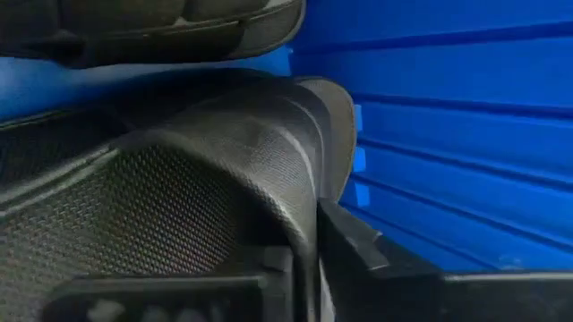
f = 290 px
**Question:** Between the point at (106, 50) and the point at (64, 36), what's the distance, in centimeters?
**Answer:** 1.7 cm

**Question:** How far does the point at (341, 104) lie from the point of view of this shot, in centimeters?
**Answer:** 19.0 cm

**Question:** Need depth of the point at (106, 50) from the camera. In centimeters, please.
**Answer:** 12.9 cm

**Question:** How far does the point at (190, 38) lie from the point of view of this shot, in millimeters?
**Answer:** 148 mm

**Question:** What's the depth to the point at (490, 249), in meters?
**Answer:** 0.162 m

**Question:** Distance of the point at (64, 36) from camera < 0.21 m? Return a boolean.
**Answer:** true

